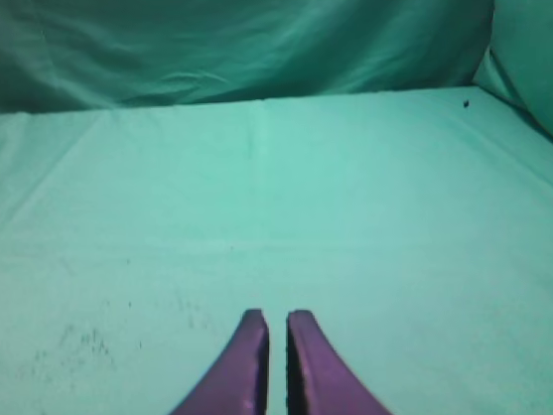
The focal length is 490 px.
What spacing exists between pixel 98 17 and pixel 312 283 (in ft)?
1.771

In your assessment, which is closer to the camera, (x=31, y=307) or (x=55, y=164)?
(x=31, y=307)

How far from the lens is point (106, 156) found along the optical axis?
0.584m

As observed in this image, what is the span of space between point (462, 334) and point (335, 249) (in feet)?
0.388

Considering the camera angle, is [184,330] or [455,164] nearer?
[184,330]

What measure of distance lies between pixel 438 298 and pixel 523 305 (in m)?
0.054

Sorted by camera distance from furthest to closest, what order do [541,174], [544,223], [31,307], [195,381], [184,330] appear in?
[541,174] → [544,223] → [31,307] → [184,330] → [195,381]

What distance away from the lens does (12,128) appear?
0.690m

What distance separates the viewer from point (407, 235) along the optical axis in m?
0.401

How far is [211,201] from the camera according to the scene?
47.7 centimetres

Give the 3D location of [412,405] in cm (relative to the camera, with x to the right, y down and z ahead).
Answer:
(7.5, 10.9, 27.3)

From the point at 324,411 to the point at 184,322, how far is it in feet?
0.922

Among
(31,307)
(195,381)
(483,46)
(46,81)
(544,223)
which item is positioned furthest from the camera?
(46,81)

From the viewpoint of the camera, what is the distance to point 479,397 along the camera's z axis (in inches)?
10.75

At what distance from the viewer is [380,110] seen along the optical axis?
24.44 inches

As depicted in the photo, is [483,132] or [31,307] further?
[483,132]

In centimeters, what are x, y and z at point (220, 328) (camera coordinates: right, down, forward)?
(-3.8, 8.2, 33.3)

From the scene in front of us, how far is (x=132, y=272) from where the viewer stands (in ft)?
1.293

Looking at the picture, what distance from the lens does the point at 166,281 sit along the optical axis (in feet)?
1.249

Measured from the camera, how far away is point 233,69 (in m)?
0.714

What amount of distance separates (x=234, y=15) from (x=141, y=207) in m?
0.339

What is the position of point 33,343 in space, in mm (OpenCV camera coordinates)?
(-166, 93, 338)

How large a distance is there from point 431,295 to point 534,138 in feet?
0.901
